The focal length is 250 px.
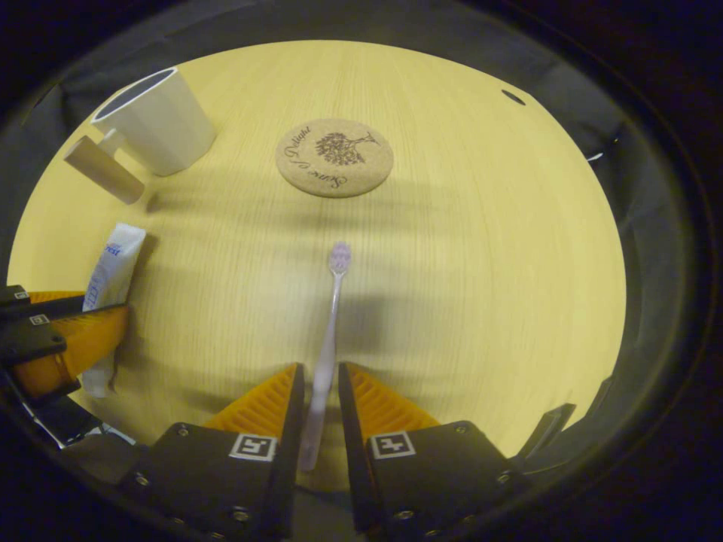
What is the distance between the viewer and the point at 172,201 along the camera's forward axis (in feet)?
0.494

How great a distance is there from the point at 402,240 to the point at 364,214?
0.110 ft

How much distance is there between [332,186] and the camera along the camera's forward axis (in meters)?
0.165

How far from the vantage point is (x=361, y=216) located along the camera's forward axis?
167mm

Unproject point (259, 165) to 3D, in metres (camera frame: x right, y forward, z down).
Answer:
(-0.079, 0.166, -0.099)

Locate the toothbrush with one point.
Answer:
(324, 373)

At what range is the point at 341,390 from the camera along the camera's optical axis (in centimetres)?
12.0

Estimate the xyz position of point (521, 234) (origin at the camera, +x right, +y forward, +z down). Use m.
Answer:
(0.150, 0.186, -0.039)

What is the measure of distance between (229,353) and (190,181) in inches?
6.54

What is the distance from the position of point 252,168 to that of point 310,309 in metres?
0.135

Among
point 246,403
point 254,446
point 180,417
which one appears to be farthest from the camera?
point 180,417

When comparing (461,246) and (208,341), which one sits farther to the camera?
(461,246)

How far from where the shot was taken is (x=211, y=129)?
0.509ft

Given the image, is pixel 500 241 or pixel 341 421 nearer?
pixel 341 421

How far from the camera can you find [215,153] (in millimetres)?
164

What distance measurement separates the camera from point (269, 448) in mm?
54

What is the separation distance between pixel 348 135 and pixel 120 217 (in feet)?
0.777

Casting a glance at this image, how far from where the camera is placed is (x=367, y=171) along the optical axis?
17.3cm
